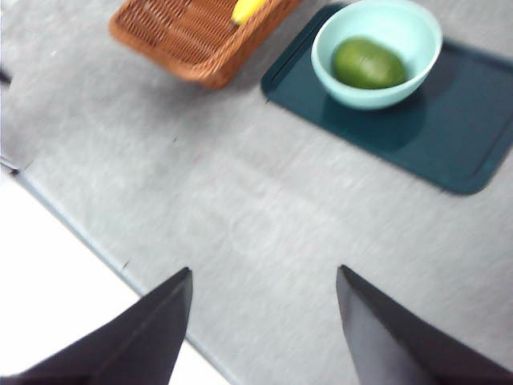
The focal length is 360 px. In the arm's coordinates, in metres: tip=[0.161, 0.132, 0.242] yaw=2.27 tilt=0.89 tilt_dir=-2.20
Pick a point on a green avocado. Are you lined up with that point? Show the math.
Green avocado: pixel (368, 63)
Spot straight below the gripper: (333, 342)
Error right in the picture ≈ 0.061 m
Error up in the picture ≈ 0.247 m
Picture right, in the arm's axes = (cos(yaw), sin(yaw)) = (cos(2.27), sin(2.27)) = (-0.644, 0.765)
Picture up, in the arm's axes = (-sin(yaw), cos(yaw)) = (-0.765, -0.644)
Move = error right · picture right + error up · picture up = 0.061 · (-0.644, 0.765) + 0.247 · (-0.765, -0.644) = (-0.228, -0.112) m
Goal = tip + move = (0.161, 0.132) + (-0.228, -0.112) = (-0.067, 0.020) m
Distance to move = √((-0.228)² + (-0.112)²) = 0.254 m
Lined up (within 0.02 m)? 0.254 ≥ 0.02, so no
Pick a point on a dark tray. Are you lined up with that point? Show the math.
Dark tray: pixel (449, 129)
Spot straight below the gripper: (333, 342)
Error right in the picture ≈ 0.131 m
Error up in the picture ≈ 0.195 m
Picture right, in the arm's axes = (cos(yaw), sin(yaw)) = (cos(2.27), sin(2.27)) = (-0.644, 0.765)
Picture up, in the arm's axes = (-sin(yaw), cos(yaw)) = (-0.765, -0.644)
Move = error right · picture right + error up · picture up = 0.131 · (-0.644, 0.765) + 0.195 · (-0.765, -0.644) = (-0.234, -0.025) m
Goal = tip + move = (0.161, 0.132) + (-0.234, -0.025) = (-0.073, 0.107) m
Distance to move = √((-0.234)² + (-0.025)²) = 0.235 m
Lined up (within 0.02 m)? 0.235 ≥ 0.02, so no
